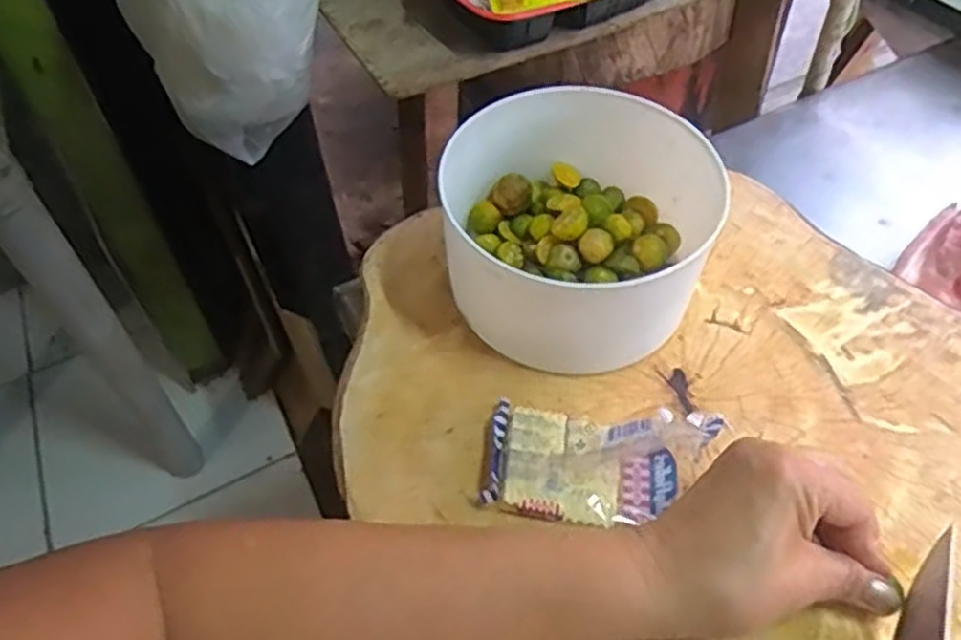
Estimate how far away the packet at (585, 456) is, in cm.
39.9
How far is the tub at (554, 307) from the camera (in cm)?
47.8
